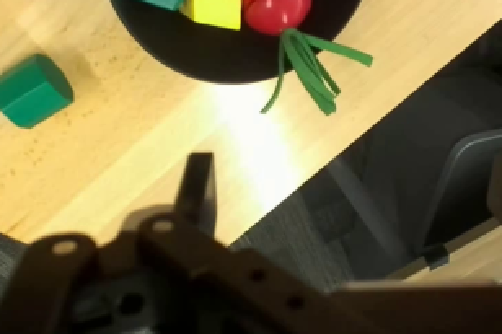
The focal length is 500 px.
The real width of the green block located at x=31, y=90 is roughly 48 millimeters.
